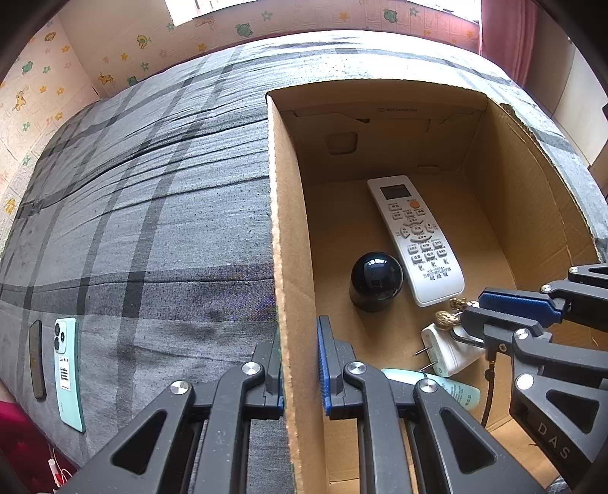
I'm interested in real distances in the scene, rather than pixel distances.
I'd like to know the distance between the spot at 305,142 and the spot at 485,210. Tell me briefly.
Answer:
roughly 206 mm
Can you tell how far the spot at 485,212 is from the camera? Tell me briefly.
Answer:
Roughly 196 mm from the viewpoint.
From this vantage point, how far off is the spot at 305,142? Tell me briefly.
Answer:
Roughly 190 mm.
Give me the range from the camera to the spot at 268,229. Answer in a sentence.
Answer:
The depth is 222 mm.
How far is the spot at 268,229 to the spot at 325,265? Tell me briefly.
Answer:
Approximately 66 mm.
In this picture, how far from the camera is the spot at 325,265? Tell me briefly.
Answer:
About 198 mm from the camera.
I'd like the distance from the camera to the spot at 485,210. Tell me briefly.
Answer:
Looks like 195 mm.
